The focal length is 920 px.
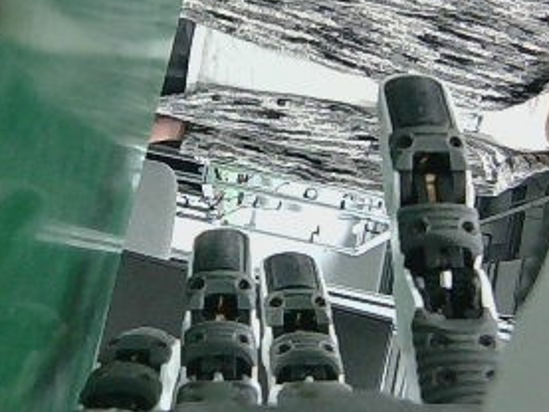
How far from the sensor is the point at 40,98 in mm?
122

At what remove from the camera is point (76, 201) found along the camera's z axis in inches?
7.72

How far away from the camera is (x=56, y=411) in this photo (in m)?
0.233

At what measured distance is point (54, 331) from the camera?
20.4 cm

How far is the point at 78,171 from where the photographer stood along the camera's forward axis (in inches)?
7.43

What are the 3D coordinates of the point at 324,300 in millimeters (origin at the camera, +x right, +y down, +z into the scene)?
(13, 25, 249)

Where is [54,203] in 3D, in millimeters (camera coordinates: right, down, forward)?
(-39, -1, 160)

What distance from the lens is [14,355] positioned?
0.150 m

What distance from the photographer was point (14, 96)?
0.108m

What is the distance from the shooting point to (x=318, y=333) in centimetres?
23.3

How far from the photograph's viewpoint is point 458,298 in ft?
0.606

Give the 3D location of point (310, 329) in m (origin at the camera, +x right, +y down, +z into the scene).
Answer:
(0.009, 0.031, 0.231)
